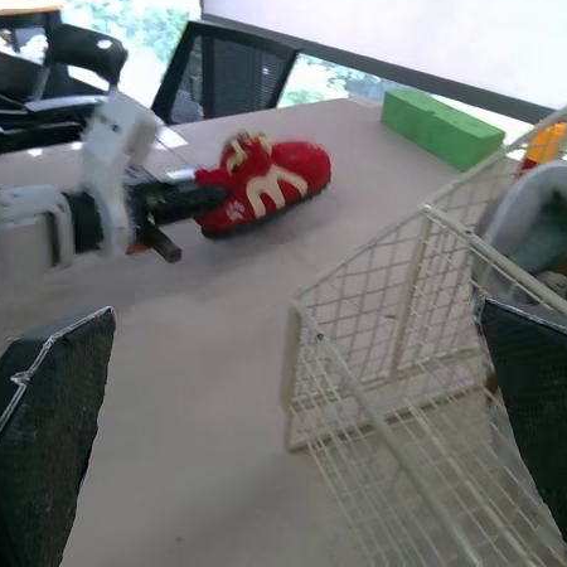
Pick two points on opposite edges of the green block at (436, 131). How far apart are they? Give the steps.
Actual span ≈ 6.3 cm
Edges: (427, 150), (449, 108)
Span in the image = √((449 - 427)² + (150 - 108)²) = 47 px
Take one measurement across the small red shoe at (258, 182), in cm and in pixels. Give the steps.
Actual span ≈ 7.6 cm
Edges: (234, 136), (276, 215)
Span in the image = √((276 - 234)² + (215 - 136)²) = 89 px
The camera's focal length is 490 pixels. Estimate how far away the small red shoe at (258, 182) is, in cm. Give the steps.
Depth = focal length · actual span / span in the image = 490 · 7.6 / 89 = 41.8 cm
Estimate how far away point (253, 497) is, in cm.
25.3
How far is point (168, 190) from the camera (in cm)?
36.1
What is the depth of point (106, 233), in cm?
33.3
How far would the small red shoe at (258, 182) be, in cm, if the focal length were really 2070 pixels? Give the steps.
Depth = focal length · actual span / span in the image = 2070 · 7.6 / 89 = 176.8 cm
